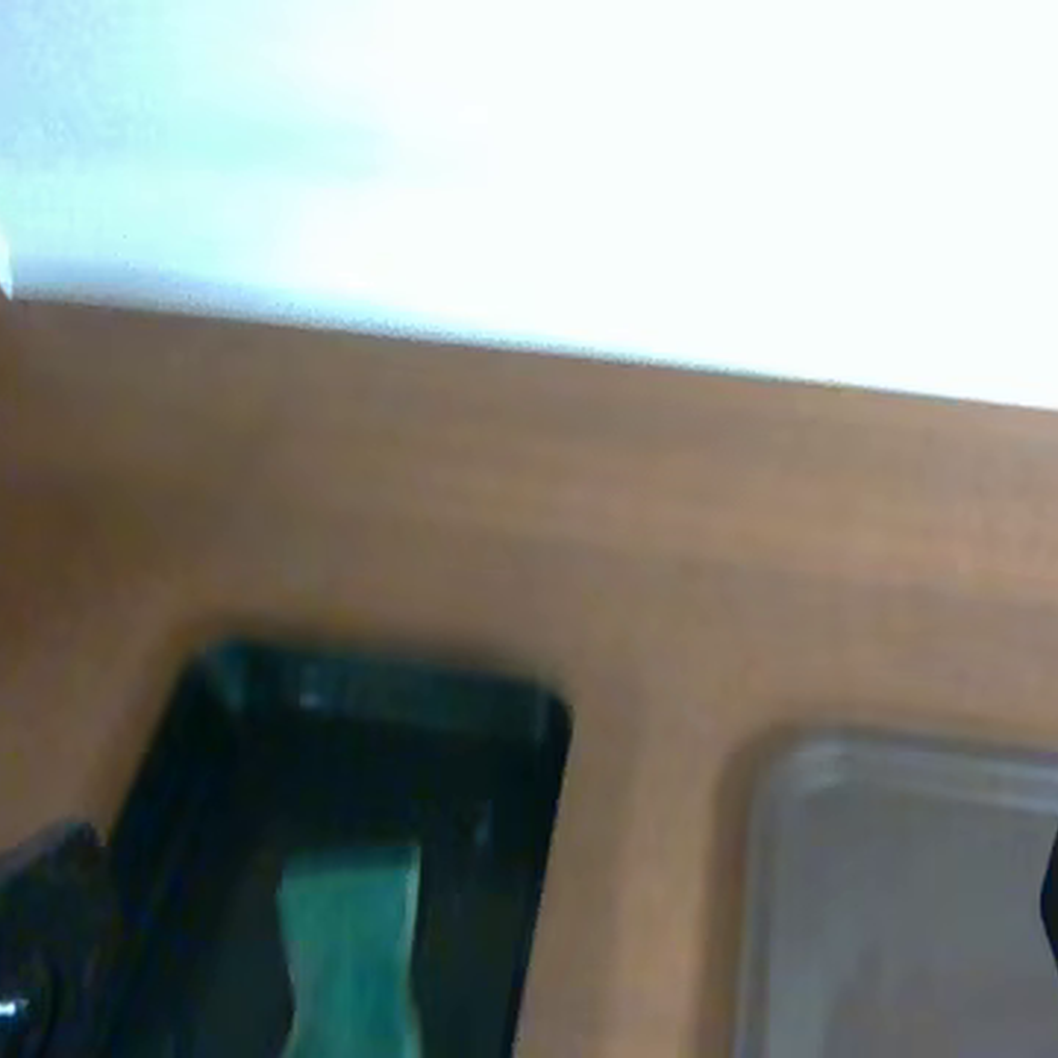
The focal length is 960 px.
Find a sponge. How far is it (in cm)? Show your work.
Position in the image: (348, 938)
Edges: (283, 950), (412, 950)
Size in pixels = 412 - 283 = 129 px
Physical size: about 5.2 cm
Distance from the camera = focal length * physical size / size in pixels = 960 * 5.2 / 129 = 38.7 cm
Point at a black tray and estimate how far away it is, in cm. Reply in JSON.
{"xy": [377, 700], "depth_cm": 46.7}
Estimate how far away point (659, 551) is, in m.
0.524
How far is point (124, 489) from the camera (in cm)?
56.0
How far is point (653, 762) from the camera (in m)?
0.451
